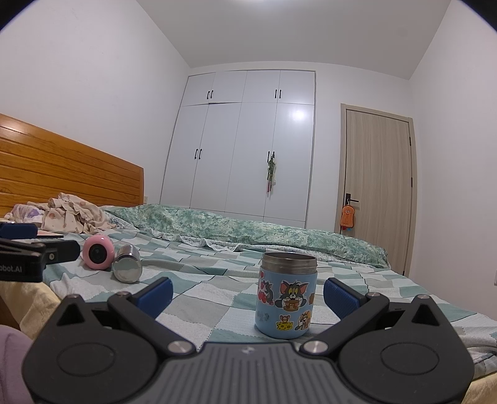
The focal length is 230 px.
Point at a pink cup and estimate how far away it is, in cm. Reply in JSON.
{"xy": [98, 252], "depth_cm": 43.2}
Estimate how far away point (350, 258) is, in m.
1.06
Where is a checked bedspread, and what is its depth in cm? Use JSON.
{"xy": [217, 279], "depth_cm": 56.7}
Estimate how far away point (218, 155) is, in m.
2.55
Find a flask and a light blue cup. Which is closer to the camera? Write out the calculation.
Flask: at (126, 268), depth ≈ 40.8 cm
Light blue cup: at (286, 295), depth ≈ 27.9 cm
Comparison: 27.9 < 40.8
Answer: light blue cup
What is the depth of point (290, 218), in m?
2.34
